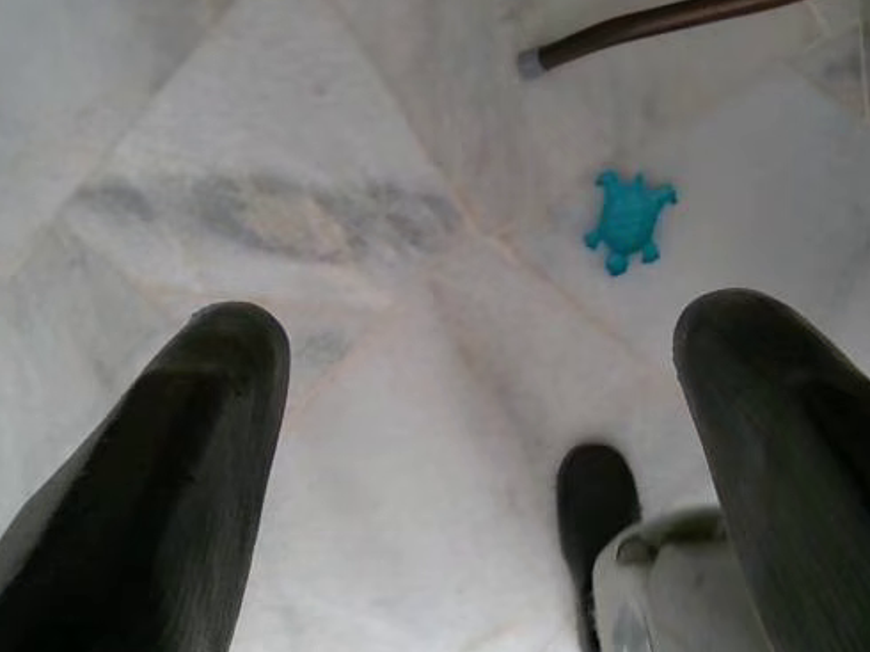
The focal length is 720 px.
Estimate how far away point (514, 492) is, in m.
0.636
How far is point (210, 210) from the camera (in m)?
0.689
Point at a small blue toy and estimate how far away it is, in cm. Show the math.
Pixel: (627, 221)
Edge pixels: (610, 275), (641, 175)
Span in the image = sqrt((641 - 610)^2 + (275 - 175)^2) = 105 px
Actual span: about 9.2 cm
Depth = focal length * actual span / span in the image = 720 * 9.2 / 105 = 63.1 cm
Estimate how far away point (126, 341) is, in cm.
69.0
